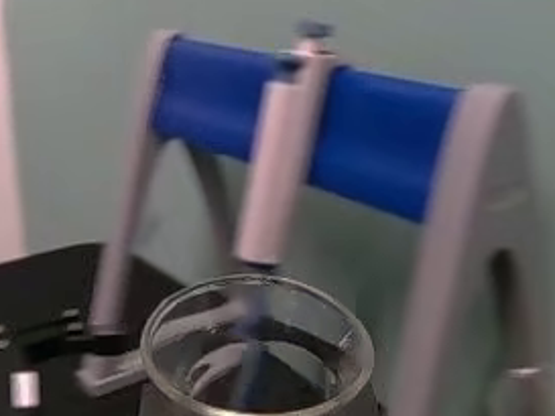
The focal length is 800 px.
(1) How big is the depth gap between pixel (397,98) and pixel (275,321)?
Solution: Around 24.7 cm deeper.
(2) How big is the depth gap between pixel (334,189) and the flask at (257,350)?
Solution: Around 27.4 cm deeper.
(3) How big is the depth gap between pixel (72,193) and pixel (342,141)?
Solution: Around 53.2 cm deeper.
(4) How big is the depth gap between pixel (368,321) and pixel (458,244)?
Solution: Around 23.3 cm deeper.
